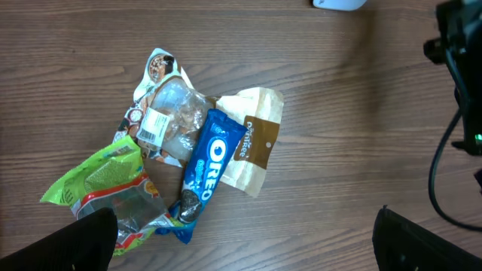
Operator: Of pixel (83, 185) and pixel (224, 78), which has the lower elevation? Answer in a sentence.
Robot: Pixel (224, 78) is lower.
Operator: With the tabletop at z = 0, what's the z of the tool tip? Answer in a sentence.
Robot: The tips are 11.4 in up.
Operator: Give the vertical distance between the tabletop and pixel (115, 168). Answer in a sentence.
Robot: It's 1.9 in up.
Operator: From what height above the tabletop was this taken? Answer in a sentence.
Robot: The camera is at 15.2 in.
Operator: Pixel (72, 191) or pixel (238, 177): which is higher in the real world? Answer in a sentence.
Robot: It's pixel (72, 191).
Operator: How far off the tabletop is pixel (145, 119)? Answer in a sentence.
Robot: It's 1.5 in up.
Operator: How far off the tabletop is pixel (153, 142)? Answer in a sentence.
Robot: Its height is 1.2 in.
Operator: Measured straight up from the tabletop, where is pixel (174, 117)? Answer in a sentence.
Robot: Its height is 1.8 in.
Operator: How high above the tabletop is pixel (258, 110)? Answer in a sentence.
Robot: It's 2.1 in up.
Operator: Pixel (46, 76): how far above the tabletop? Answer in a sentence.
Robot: Its height is 0.0 in.
